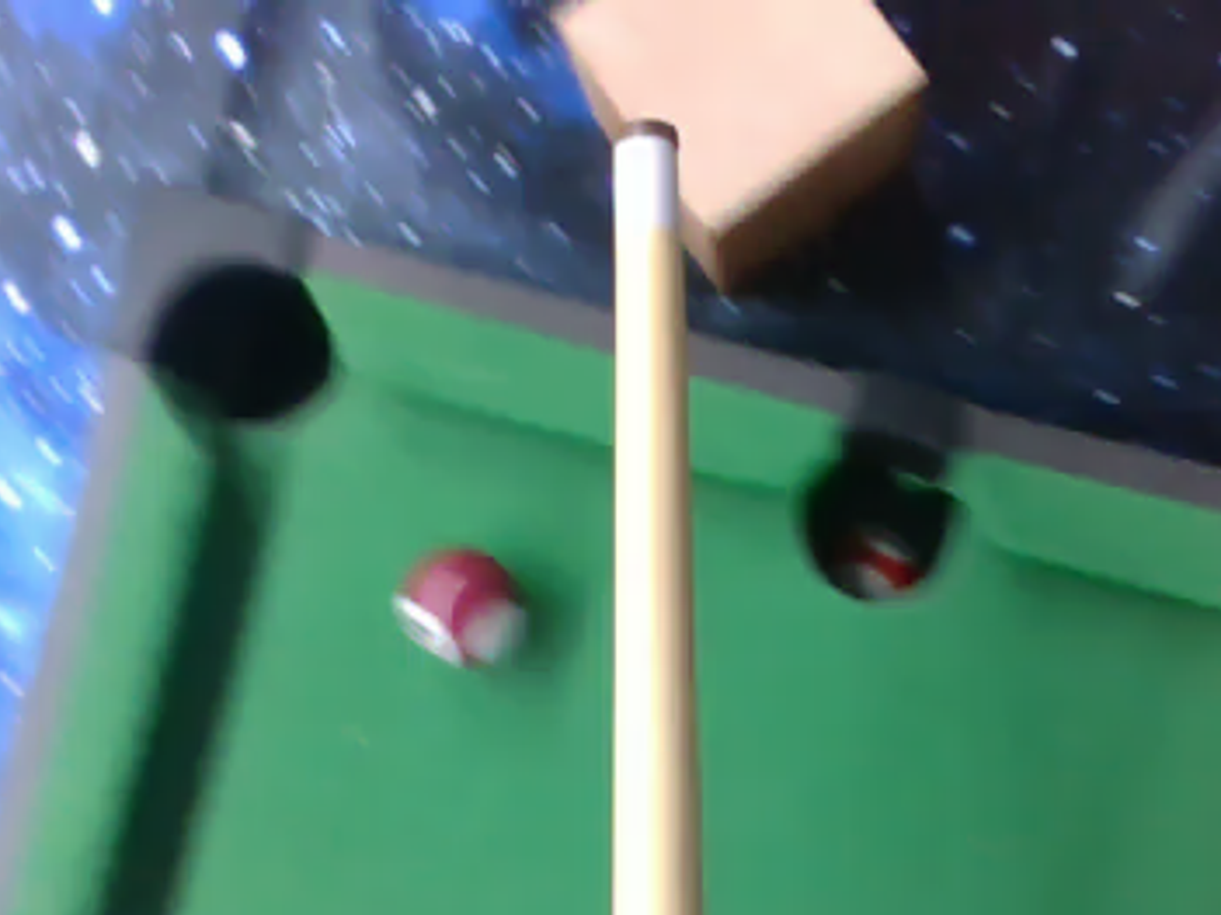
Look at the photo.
Before I do anything, I need to know how wide the pool ball at <460, 621> is.
[1] 4.4 cm
[2] 1.6 cm
[3] 2.6 cm
-> [3]
From this vantage point, how far off is the tan wooden cube?
[1] 18.2 cm
[2] 34.1 cm
[3] 63.8 cm
-> [2]
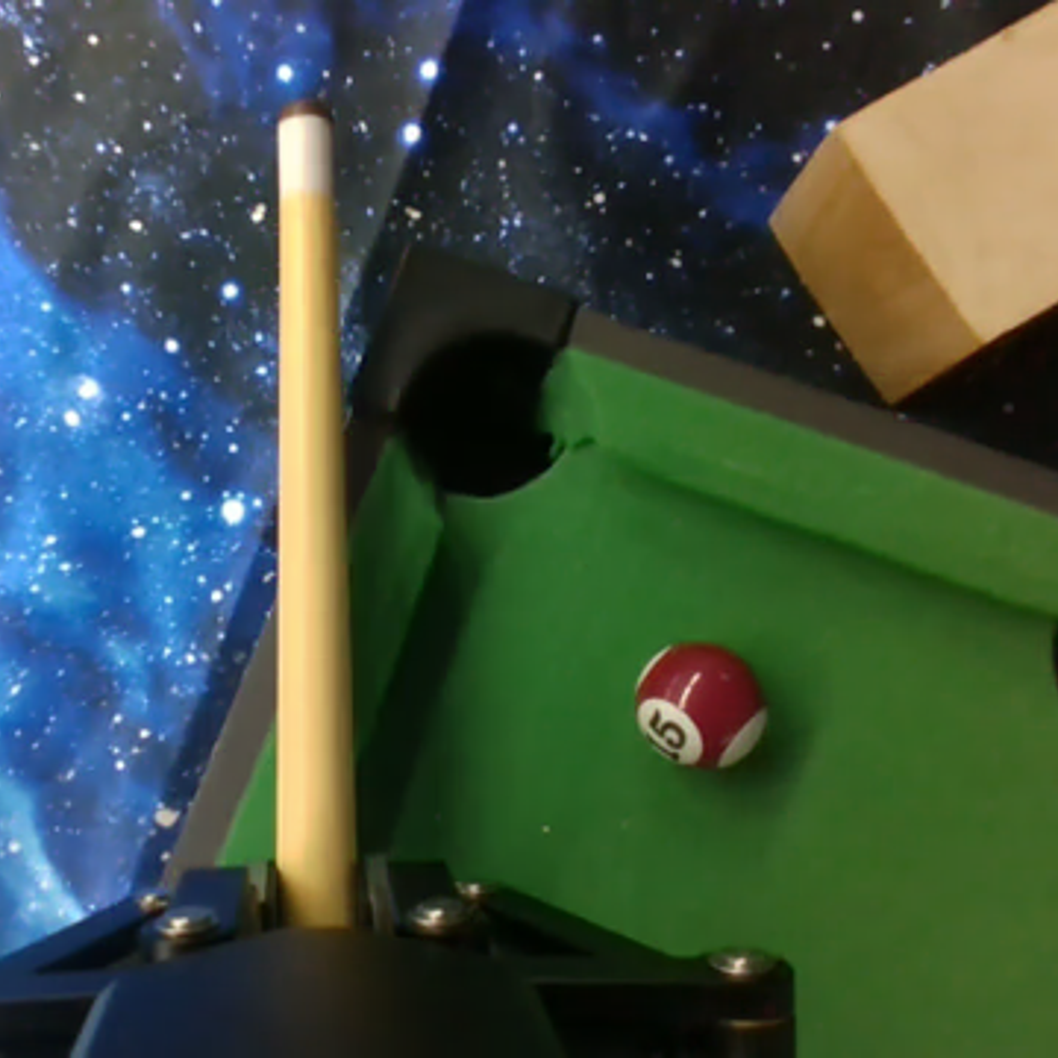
From this vantage point, how far off is the pool ball at <697, 689>?
[1] 14.4 cm
[2] 25.6 cm
-> [2]
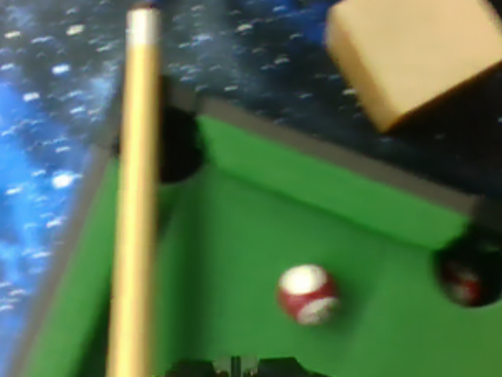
From this vantage point, how far off is the small red-and-white pool ball at <307, 295>?
[1] 30.1 cm
[2] 53.5 cm
[3] 95.4 cm
-> [1]
